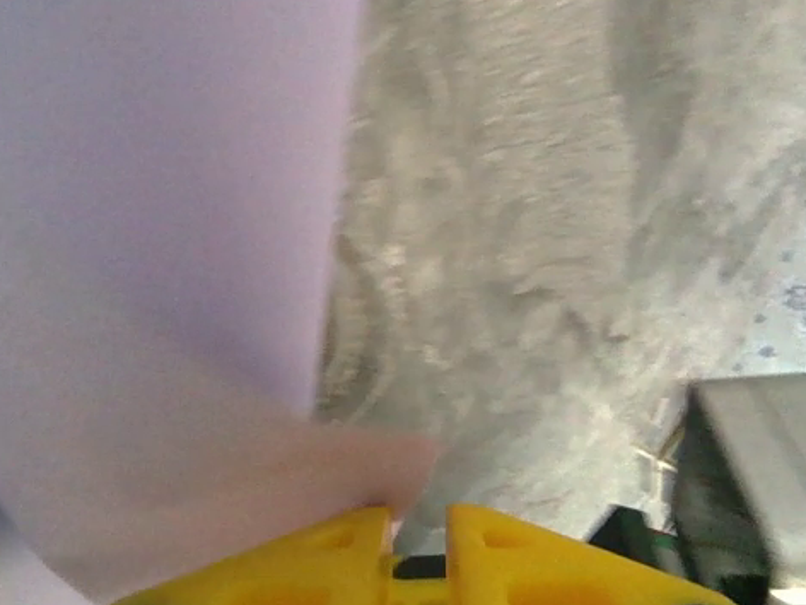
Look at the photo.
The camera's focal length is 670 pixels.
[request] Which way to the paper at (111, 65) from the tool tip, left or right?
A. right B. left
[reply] B
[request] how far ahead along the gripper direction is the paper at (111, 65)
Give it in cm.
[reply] 0.5 cm
